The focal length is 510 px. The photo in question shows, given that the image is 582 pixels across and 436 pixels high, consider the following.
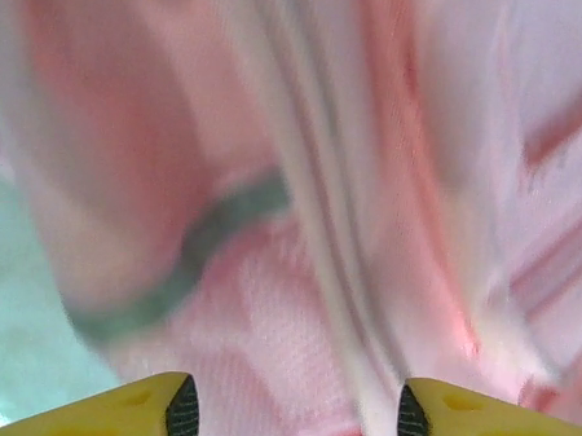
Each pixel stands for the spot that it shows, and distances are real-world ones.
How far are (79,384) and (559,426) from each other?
16.1 centimetres

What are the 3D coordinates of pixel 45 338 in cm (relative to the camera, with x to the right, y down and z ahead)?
(-8.4, 4.1, 17.4)

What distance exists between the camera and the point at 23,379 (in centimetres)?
17.3

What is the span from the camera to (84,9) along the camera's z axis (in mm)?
149

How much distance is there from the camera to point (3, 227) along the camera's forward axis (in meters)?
0.16

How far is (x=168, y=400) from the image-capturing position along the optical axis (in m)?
0.08

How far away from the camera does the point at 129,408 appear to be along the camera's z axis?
77 mm

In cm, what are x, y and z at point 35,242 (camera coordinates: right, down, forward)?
(-8.5, 0.8, 16.8)

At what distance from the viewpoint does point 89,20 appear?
150 millimetres

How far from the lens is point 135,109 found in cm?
15.7

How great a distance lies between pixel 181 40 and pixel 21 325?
10.7 centimetres

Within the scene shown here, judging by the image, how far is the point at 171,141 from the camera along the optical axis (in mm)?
160

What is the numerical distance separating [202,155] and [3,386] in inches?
4.04

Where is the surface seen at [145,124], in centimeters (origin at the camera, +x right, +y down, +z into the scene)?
(-4.5, -2.9, 15.8)

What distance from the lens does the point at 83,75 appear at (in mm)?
152

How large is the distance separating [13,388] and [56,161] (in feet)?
0.27
